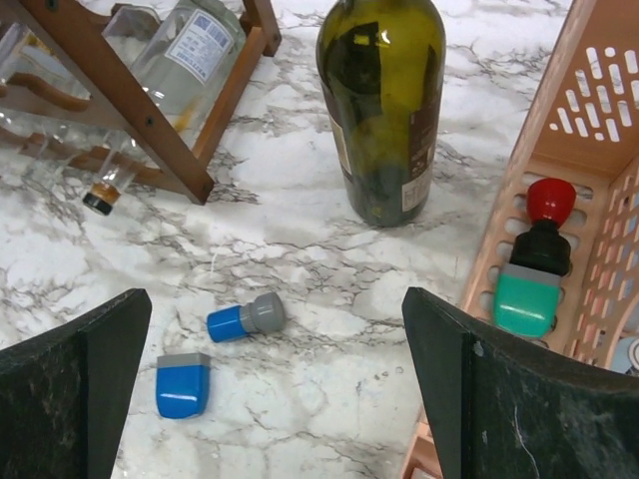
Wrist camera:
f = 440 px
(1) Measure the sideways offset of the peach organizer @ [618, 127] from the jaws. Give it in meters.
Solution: right by 0.242 metres
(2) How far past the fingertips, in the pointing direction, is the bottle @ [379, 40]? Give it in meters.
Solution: 0.140 metres
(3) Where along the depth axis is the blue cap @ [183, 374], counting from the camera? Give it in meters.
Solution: 0.366 metres
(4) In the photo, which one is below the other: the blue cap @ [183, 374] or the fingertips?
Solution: the blue cap @ [183, 374]
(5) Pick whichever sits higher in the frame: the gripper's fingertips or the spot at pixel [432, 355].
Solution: the gripper's fingertips
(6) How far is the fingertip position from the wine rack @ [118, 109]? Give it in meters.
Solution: 0.240 metres
